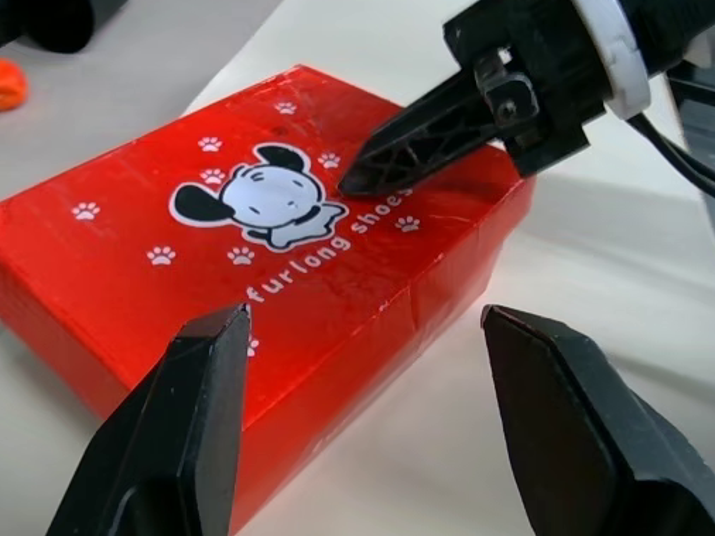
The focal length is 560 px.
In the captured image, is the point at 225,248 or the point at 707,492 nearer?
the point at 707,492

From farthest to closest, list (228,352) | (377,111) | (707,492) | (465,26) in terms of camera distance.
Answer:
(377,111) → (465,26) → (228,352) → (707,492)

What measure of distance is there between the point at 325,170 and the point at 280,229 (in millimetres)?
47

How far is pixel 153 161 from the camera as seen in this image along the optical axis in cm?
25.9

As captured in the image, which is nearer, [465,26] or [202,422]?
[202,422]

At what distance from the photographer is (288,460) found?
204 mm

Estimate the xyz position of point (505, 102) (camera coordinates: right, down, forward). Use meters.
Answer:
(0.051, -0.058, 0.200)

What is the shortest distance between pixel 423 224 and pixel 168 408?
187mm

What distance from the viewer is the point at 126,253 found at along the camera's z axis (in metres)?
0.218

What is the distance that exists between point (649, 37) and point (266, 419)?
173 mm

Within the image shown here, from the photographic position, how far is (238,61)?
49.6 centimetres

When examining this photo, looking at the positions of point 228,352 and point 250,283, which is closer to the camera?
point 228,352

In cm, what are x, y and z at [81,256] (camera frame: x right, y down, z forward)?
(-10.9, -0.5, 21.2)

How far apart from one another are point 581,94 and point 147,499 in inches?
7.32

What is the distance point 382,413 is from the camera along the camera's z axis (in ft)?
0.820

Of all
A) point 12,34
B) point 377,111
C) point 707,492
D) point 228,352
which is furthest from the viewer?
point 12,34

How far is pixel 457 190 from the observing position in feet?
0.849

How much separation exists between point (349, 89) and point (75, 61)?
29.8 cm

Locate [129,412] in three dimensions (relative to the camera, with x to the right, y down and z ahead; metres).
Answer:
(-0.029, 0.018, 0.067)

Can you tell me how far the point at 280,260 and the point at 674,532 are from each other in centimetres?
17.7

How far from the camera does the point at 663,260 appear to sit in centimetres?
34.7

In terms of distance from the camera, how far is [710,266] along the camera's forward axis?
347mm

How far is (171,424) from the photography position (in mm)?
64
